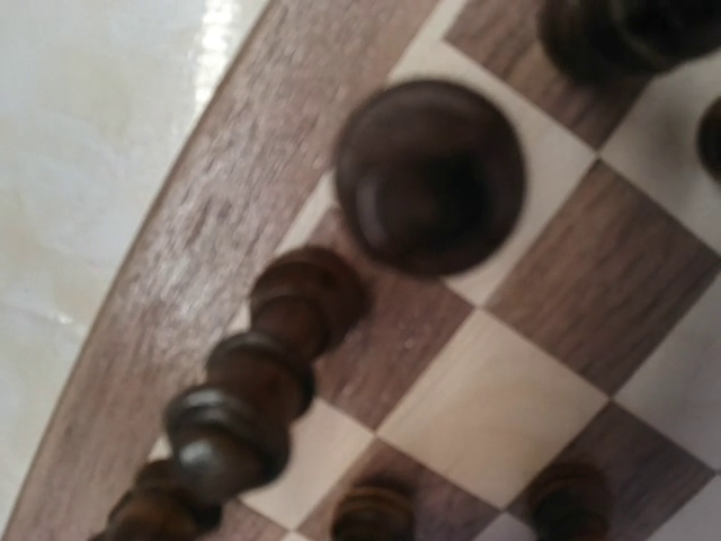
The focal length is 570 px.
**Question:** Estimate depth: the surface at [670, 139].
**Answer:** 81 mm

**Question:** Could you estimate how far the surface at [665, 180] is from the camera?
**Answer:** 83 mm

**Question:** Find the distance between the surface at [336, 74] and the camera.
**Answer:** 85 mm

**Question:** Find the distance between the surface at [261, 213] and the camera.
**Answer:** 93 mm

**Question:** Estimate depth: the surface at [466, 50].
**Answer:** 82 mm

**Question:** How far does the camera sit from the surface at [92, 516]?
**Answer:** 119 mm

